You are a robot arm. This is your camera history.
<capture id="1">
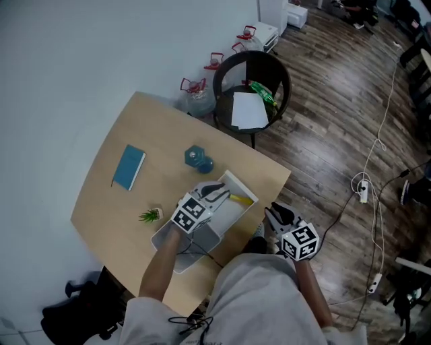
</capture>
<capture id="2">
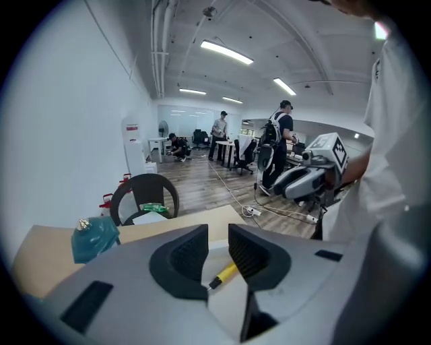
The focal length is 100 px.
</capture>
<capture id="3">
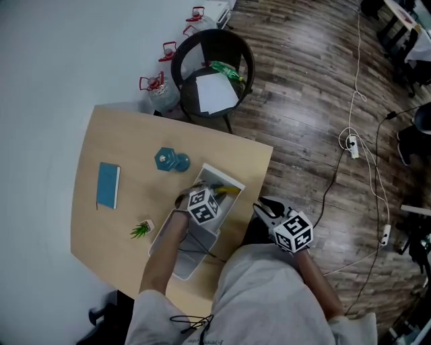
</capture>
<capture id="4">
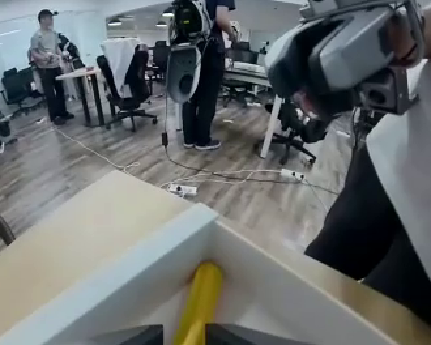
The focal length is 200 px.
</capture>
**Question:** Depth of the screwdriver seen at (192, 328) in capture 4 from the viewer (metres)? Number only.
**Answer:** 0.10

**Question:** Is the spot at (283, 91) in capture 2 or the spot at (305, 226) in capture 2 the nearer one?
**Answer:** spot at (305, 226) in capture 2

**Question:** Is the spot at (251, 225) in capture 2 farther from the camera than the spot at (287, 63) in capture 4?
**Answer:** Yes.

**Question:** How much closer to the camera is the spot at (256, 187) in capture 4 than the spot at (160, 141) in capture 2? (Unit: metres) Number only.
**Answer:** 1.22

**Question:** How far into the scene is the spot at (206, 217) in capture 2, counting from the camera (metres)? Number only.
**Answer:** 0.34

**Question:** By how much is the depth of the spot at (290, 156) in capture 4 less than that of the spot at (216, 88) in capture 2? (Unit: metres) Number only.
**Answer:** 1.96

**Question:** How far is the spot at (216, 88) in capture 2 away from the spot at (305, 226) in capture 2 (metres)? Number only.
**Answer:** 5.98

